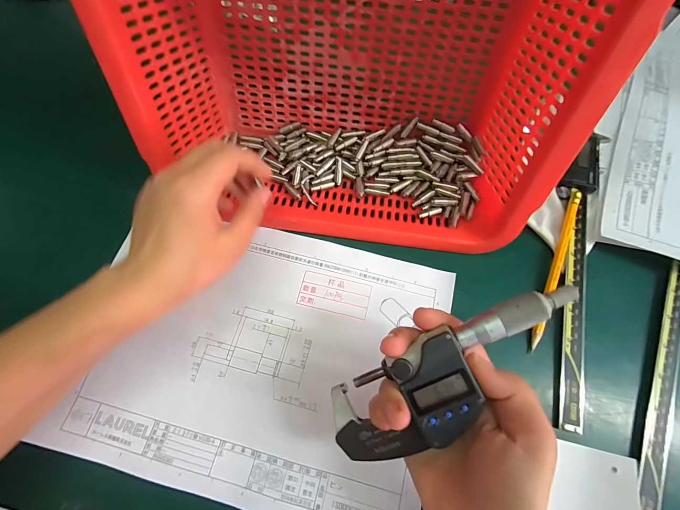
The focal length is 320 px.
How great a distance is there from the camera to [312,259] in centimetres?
29.1

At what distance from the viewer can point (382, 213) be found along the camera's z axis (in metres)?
0.29

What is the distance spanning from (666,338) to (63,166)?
927 millimetres

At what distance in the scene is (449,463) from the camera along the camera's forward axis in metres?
0.18

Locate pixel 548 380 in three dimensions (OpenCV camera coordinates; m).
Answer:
(0.165, 0.100, 0.256)

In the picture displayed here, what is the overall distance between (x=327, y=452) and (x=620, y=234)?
0.30 meters

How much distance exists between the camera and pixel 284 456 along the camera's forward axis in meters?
0.24

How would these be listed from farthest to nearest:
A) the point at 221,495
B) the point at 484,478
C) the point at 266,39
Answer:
the point at 266,39 → the point at 221,495 → the point at 484,478

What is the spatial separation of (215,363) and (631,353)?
339 millimetres

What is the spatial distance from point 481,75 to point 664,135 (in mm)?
200

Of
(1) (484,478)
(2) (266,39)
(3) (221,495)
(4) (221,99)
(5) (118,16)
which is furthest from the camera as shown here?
(4) (221,99)

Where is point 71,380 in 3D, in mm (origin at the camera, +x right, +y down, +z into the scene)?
(-166, 78, 200)

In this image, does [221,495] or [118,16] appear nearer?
[118,16]

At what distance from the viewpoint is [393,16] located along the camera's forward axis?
24.6 centimetres

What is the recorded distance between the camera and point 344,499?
0.23 metres

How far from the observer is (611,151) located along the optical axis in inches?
12.43

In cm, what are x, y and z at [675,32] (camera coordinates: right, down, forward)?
(36.7, -24.3, 35.4)

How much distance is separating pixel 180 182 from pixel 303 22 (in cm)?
16.9

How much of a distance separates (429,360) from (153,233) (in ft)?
0.60

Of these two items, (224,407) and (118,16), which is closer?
(118,16)

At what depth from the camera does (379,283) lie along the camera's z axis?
0.28 meters

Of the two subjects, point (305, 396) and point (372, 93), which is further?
point (372, 93)

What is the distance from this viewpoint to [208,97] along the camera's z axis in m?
0.29
